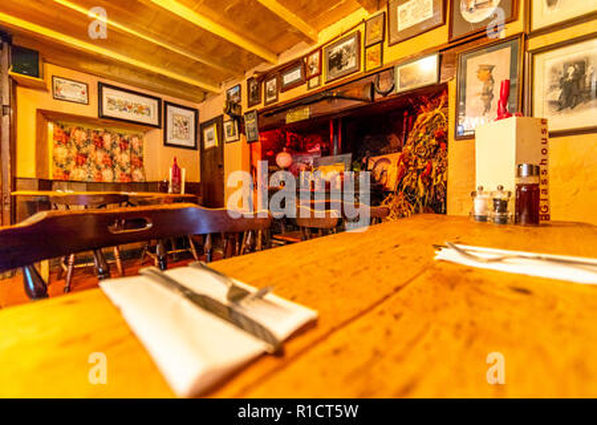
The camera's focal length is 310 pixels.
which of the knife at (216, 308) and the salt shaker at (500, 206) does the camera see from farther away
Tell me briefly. The salt shaker is deeper.
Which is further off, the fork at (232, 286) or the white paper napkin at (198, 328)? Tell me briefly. That's the fork.
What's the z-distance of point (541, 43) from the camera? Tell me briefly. 41.5 inches.
